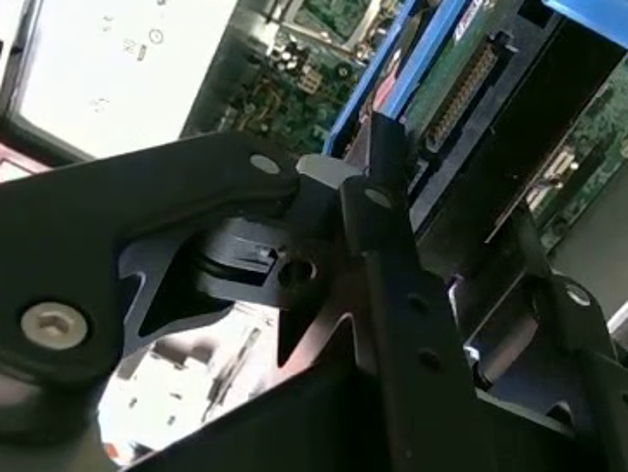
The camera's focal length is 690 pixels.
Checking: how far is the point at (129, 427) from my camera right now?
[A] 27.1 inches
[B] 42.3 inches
A
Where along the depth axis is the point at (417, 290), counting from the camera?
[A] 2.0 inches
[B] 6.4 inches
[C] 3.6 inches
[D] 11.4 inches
C
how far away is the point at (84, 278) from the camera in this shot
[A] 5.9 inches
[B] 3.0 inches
B
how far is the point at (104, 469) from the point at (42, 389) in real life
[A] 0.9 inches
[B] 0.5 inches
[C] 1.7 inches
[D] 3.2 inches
B
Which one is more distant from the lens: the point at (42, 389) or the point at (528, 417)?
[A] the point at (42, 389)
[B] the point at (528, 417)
B
